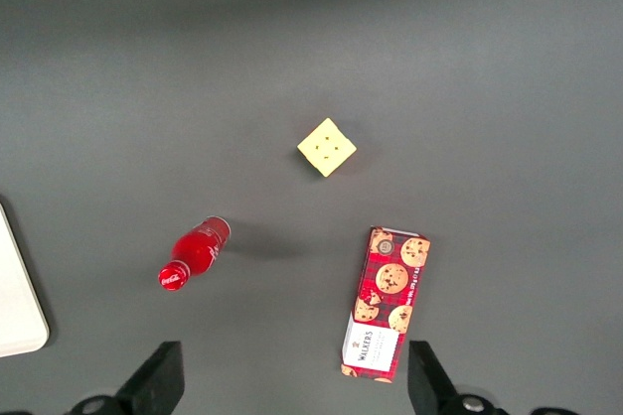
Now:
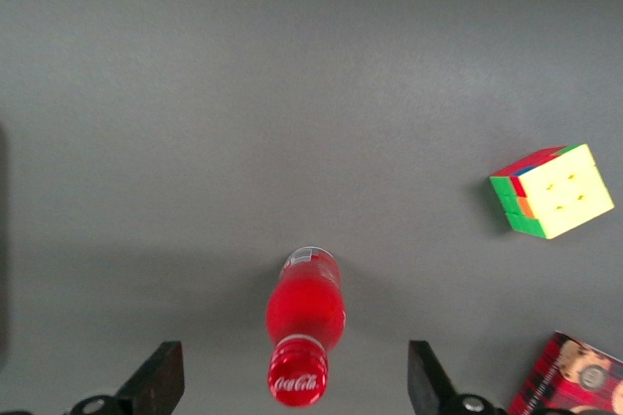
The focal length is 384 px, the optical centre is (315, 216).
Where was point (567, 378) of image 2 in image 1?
[371, 251]
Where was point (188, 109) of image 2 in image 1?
[109, 156]
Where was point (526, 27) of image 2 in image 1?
[290, 48]
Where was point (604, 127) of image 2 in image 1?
[359, 95]
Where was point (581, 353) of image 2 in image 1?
[375, 235]
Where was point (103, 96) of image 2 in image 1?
[58, 163]
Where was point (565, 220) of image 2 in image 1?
[332, 163]
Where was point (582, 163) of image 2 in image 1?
[330, 128]
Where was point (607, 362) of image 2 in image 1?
[390, 236]
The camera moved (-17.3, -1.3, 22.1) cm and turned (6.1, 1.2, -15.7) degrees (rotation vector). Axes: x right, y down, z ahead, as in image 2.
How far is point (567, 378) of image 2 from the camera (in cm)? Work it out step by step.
Match in image 1: (371, 251)
Lens distortion: small
With the camera's turn undone = (371, 251) rotated by (-6.1, -1.2, 15.7) degrees = (346, 305)
Disparity in x = 346 - 567 = -221 px
Pixels from centre = 346 - 315 = 31 px
Depth = (focal length · move right - pixels from centre · move ahead) / disparity = (384 · (-17.3) - 31 · 22.1) / (-221) = (-6643.2 - 685.1) / (-221) = -7328.3 / (-221) = 33.2 cm
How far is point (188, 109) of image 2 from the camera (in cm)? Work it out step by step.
Match in image 1: (109, 156)
Lens distortion: small
With the camera's turn undone = (109, 156) rotated by (-6.1, -1.2, 15.7) degrees = (121, 142)
Disparity in x = 121 - 188 = -67 px
Pixels from centre = 121 - 315 = -194 px
Depth = (focal length · move right - pixels from centre · move ahead) / disparity = (384 · (-17.3) - (-194) · 22.1) / (-67) = (-6643.2 - (-4287.4)) / (-67) = -2355.8 / (-67) = 35.2 cm
